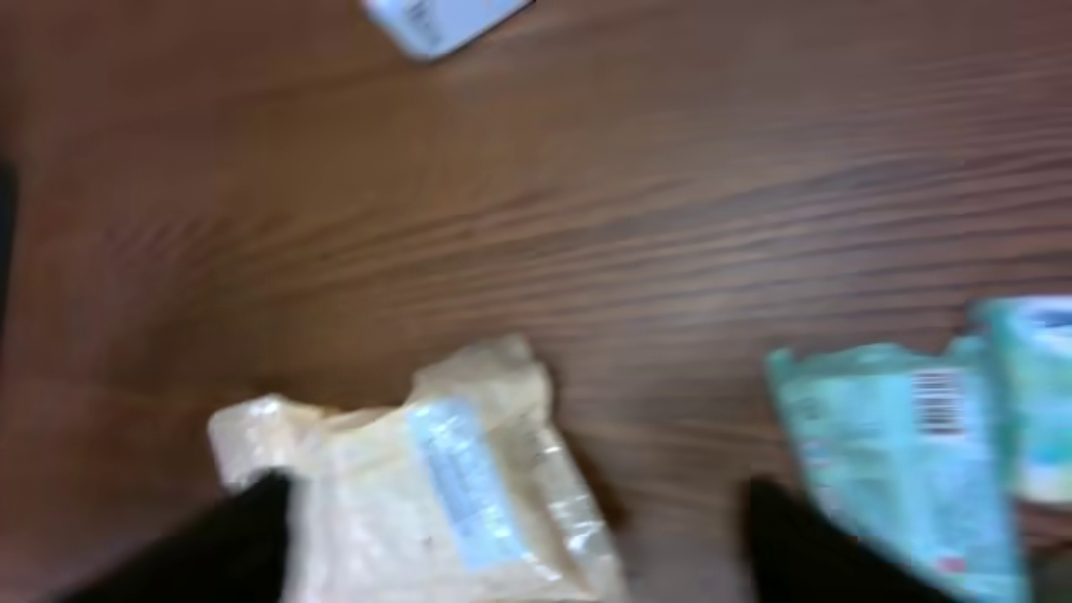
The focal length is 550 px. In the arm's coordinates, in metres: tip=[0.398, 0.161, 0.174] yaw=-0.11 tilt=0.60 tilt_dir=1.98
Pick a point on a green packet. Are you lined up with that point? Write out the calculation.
Green packet: at (888, 411)
Going straight down, the gripper lands at: (653, 400)
Gap right in the picture ~ 0.094 m
Gap up in the picture ~ 0.001 m
Picture right, in the arm's axes = (cos(yaw), sin(yaw)) = (cos(-0.11), sin(-0.11)) = (0.994, -0.110)
Picture up, in the arm's axes = (-sin(yaw), cos(yaw)) = (0.110, 0.994)
Move = gap right * picture right + gap up * picture up = 0.094 * (0.994, -0.110) + 0.001 * (0.110, 0.994) = (0.094, -0.009) m
Target = tip + move = (0.398, 0.161) + (0.094, -0.009) = (0.492, 0.152) m
Length of the move = sqrt(0.094**2 + (-0.009)**2) = 0.094 m
Lined up (within 0.02 m)? 0.094 >= 0.02, so no
